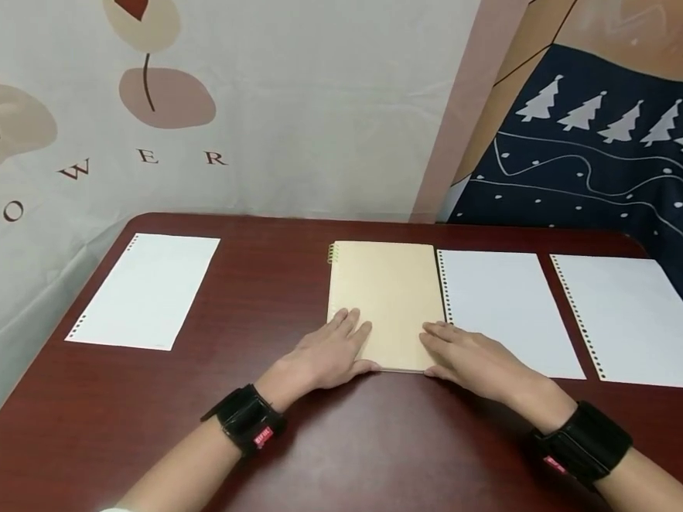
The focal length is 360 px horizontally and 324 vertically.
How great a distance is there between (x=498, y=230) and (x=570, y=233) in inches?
5.11

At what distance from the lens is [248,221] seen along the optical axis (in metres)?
0.750

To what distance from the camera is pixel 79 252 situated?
65.4cm

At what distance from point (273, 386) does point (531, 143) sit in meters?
0.554

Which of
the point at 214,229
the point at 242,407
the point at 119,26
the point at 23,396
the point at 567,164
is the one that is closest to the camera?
the point at 242,407

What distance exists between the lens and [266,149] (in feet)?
1.987

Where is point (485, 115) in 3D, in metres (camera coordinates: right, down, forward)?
(0.213, -0.231, 0.541)

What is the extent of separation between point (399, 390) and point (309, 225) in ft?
1.280

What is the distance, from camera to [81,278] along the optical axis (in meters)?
0.651

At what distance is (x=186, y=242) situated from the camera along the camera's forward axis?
687 mm

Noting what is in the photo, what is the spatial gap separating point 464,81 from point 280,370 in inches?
18.83

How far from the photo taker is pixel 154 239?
689 mm

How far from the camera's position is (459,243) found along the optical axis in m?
0.681

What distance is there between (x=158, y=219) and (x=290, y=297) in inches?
14.72

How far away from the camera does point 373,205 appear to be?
70.1cm

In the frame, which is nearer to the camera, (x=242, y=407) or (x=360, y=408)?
(x=242, y=407)

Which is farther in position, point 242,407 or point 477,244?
point 477,244

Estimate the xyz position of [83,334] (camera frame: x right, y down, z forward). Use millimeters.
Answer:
(-412, 138, 557)

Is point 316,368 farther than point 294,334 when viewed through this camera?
No

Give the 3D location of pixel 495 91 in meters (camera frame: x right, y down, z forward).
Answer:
(0.216, -0.256, 0.513)

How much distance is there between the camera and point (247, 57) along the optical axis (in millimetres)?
475

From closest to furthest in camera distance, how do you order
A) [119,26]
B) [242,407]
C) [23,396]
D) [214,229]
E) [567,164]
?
[242,407]
[119,26]
[23,396]
[567,164]
[214,229]

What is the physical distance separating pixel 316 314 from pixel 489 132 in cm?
41.6
